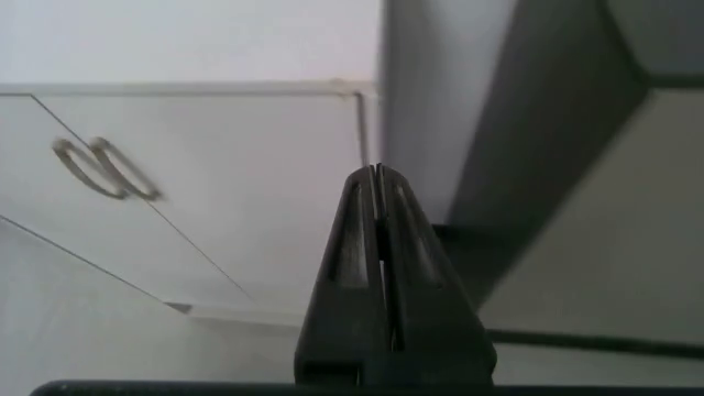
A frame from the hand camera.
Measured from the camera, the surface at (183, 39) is 346mm away.
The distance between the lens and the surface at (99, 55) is 352mm.
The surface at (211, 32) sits 349mm from the camera.
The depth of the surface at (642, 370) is 822mm.
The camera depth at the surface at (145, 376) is 859mm.
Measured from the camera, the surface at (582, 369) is 831mm away.
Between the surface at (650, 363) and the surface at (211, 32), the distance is 1108mm.
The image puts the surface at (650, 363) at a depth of 828mm.
